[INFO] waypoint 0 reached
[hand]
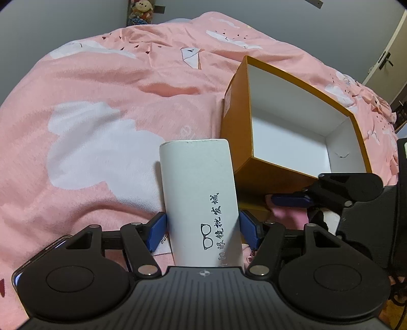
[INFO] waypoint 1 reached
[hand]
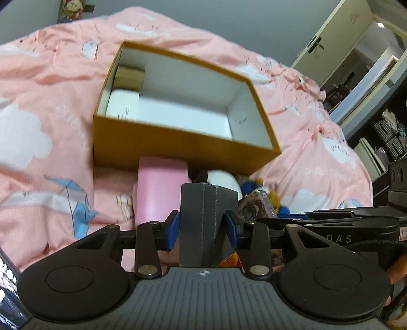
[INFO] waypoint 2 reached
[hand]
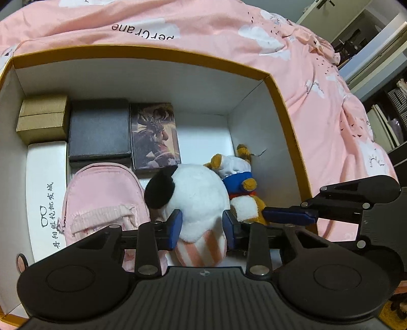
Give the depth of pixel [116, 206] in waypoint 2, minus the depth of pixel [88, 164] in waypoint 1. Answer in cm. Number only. -8
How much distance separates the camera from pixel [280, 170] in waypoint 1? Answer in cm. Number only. 38
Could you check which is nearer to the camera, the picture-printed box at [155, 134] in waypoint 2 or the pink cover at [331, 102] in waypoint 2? picture-printed box
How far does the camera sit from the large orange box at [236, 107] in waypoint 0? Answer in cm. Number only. 27
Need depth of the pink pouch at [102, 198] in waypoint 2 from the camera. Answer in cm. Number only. 14
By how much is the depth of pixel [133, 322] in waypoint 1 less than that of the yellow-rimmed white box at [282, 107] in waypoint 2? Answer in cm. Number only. 17
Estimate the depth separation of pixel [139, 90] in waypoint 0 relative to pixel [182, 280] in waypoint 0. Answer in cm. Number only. 23
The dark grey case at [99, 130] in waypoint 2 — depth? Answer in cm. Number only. 18
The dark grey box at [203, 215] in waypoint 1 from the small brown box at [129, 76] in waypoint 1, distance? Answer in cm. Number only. 32
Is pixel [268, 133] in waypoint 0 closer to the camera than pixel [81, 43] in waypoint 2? nope
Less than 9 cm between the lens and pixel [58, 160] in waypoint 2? nope
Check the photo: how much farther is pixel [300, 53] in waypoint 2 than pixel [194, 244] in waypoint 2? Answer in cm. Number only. 45
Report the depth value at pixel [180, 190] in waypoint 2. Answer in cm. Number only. 16
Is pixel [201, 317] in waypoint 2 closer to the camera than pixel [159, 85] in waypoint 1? yep
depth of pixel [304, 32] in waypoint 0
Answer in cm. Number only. 137
